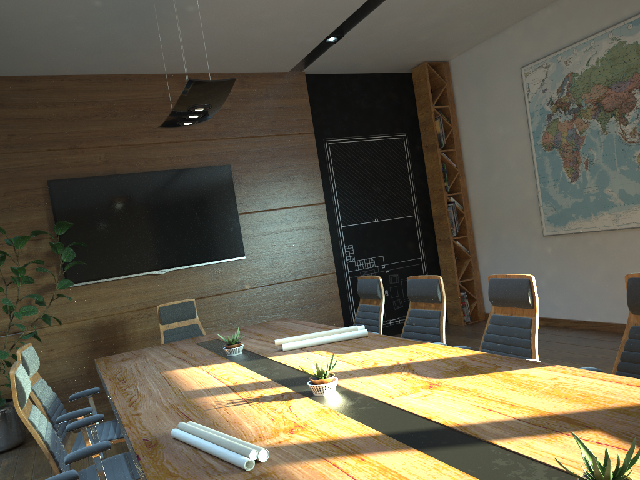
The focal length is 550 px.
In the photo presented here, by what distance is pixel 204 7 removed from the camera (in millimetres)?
4925

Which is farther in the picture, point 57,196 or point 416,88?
point 416,88

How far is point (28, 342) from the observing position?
5829 mm

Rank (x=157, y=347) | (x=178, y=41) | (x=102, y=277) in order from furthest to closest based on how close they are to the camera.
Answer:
1. (x=102, y=277)
2. (x=178, y=41)
3. (x=157, y=347)

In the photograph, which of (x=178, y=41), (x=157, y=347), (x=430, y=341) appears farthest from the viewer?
(x=178, y=41)

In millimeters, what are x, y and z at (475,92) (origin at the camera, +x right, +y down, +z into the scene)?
(2093, -2337, 7461)

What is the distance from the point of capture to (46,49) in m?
5.29

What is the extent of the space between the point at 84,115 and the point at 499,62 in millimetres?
5035

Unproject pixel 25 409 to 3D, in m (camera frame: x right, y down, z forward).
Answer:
(-1.51, 0.74, 2.83)

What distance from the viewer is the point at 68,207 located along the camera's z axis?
5.95 metres

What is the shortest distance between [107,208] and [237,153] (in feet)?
5.53

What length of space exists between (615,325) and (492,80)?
3.38 meters

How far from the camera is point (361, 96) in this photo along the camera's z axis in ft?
25.4

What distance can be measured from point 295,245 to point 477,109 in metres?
3.08

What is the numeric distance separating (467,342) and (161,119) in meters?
4.51

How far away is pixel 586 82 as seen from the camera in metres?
5.94

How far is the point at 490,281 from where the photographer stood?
3593mm

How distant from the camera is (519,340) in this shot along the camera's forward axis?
333cm

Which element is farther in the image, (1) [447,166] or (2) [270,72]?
(1) [447,166]

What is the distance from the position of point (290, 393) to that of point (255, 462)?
2.66 ft

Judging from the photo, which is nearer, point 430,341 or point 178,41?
point 430,341

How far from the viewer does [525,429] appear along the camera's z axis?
5.99 feet

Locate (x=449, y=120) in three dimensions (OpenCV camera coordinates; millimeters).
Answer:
(1813, -2041, 7777)
